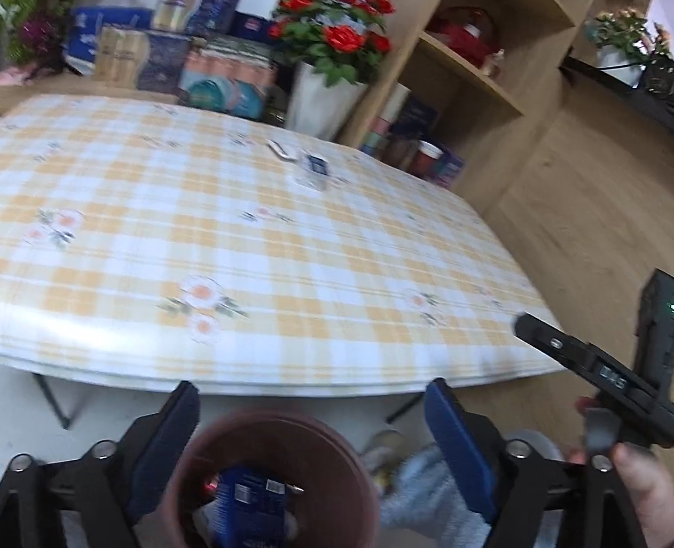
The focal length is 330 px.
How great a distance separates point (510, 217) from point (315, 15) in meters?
0.800

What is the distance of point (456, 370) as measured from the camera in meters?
0.374

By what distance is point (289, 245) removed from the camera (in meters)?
0.380

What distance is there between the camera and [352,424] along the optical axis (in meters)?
0.797

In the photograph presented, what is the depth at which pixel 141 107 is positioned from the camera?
50.8cm

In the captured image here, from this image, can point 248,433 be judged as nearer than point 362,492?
No

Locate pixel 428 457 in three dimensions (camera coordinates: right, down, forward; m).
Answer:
(0.169, 0.320, 0.503)

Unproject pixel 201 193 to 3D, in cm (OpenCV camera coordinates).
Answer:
(-16.8, -10.2, 37.8)

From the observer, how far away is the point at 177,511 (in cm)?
24.5

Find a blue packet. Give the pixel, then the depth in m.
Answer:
[251,514], 0.409 m

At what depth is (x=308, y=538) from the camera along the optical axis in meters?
0.398

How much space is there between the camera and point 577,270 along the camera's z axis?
0.709m

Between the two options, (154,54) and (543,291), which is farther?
(543,291)

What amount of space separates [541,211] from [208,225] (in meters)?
0.911

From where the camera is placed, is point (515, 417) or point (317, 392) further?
point (515, 417)

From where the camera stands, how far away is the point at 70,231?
0.245 metres

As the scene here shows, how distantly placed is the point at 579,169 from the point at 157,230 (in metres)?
1.009

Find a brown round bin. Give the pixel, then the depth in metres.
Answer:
(333, 478), 0.405 metres

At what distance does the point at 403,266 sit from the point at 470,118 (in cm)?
80.7
